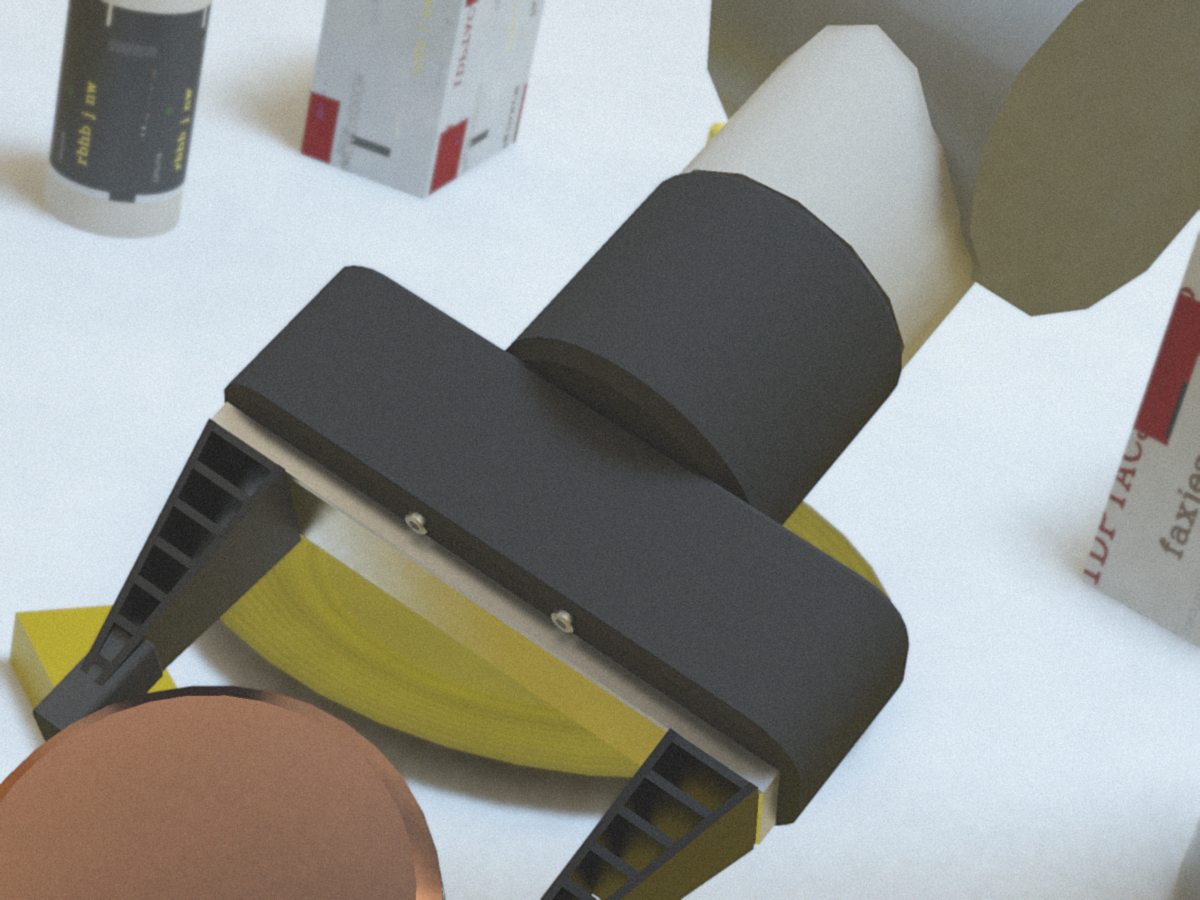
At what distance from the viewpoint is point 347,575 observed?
828 millimetres

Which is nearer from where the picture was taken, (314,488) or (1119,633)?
(314,488)

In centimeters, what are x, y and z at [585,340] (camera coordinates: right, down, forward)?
(-0.3, -2.0, 49.4)

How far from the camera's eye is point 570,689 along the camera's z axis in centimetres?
48.7

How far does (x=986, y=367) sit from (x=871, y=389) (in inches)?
22.74

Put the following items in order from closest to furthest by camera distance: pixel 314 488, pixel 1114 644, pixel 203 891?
1. pixel 203 891
2. pixel 314 488
3. pixel 1114 644

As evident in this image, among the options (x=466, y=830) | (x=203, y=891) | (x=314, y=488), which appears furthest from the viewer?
(x=466, y=830)

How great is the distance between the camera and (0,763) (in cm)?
71.3

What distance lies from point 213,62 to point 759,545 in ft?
2.537

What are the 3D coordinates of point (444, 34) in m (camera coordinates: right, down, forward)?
(-0.063, -0.168, 1.083)

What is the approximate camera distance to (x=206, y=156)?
1.107 meters

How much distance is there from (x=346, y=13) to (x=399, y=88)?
37 millimetres

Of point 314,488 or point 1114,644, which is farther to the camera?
point 1114,644

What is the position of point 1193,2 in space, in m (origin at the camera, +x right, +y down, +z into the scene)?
(0.117, -0.088, 0.530)

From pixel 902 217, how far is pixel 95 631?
0.320 m

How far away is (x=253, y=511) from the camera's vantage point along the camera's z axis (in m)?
0.498

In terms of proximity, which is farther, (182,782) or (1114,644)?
(1114,644)

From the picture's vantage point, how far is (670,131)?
49.16 inches

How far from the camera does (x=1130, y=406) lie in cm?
107.8

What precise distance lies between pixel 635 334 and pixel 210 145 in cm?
65.7

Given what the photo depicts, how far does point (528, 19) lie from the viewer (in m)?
1.153

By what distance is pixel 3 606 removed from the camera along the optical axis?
30.70 inches

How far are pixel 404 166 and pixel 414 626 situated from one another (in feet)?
1.142
